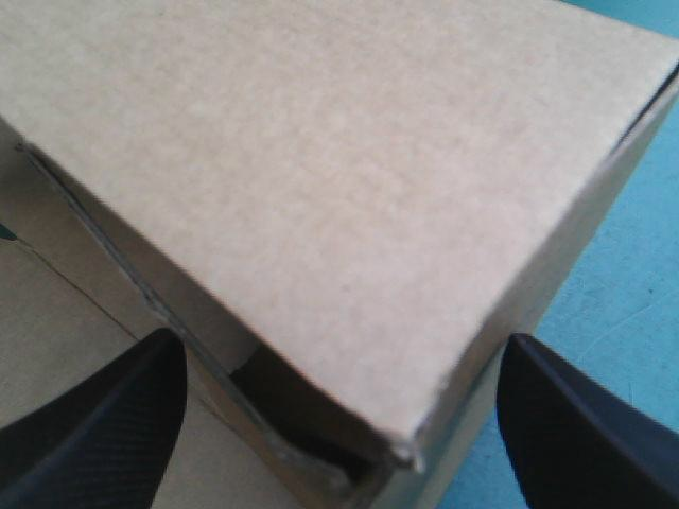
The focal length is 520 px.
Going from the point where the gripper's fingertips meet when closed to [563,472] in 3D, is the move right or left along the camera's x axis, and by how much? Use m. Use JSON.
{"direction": "right", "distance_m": 0.038}

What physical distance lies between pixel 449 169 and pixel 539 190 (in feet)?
0.059

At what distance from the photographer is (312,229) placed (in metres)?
0.102

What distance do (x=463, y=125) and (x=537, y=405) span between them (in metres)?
0.059

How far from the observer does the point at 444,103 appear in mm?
119

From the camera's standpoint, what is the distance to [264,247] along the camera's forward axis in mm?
100

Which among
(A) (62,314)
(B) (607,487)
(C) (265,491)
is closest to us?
(B) (607,487)

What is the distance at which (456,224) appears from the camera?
0.100 meters

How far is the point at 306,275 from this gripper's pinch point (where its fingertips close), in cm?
3.6

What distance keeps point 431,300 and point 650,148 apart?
0.289 meters

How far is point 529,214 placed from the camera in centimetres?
10.0

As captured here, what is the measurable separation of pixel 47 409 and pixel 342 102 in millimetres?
84

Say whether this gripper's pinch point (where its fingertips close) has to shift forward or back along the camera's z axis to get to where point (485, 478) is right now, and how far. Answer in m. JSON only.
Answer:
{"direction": "forward", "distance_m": 0.115}

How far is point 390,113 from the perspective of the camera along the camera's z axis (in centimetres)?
11.9

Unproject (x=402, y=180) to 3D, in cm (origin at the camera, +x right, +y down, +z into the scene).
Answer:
(1.3, -1.0, 10.7)

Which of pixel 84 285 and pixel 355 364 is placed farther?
pixel 84 285

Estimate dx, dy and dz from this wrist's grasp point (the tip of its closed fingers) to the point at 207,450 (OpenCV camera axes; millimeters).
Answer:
(-63, 72, 127)

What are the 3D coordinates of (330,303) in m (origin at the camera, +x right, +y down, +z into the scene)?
(-0.001, 0.013, 0.092)

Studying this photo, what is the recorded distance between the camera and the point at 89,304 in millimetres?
292

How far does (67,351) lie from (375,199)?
0.240 meters

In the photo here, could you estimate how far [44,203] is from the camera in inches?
13.03

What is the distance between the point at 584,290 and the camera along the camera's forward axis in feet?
0.908

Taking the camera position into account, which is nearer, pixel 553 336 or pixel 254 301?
pixel 254 301

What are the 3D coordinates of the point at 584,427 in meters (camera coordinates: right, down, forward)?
(0.040, 0.032, 0.085)

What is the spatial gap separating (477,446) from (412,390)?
0.186m

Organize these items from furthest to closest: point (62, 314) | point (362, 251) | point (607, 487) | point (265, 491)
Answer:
point (62, 314), point (265, 491), point (362, 251), point (607, 487)

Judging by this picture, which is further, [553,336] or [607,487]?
[553,336]
